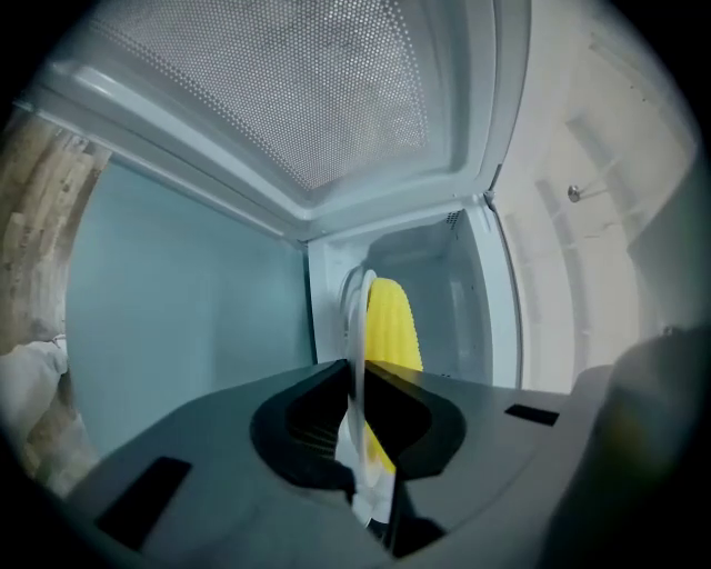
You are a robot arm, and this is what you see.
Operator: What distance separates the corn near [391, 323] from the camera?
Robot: The camera is 0.119 m from the corn near [391, 323].
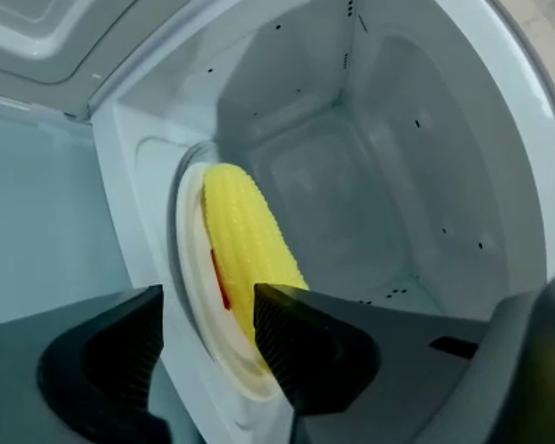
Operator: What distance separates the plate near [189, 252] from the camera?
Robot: The camera is 0.116 m from the plate near [189, 252].
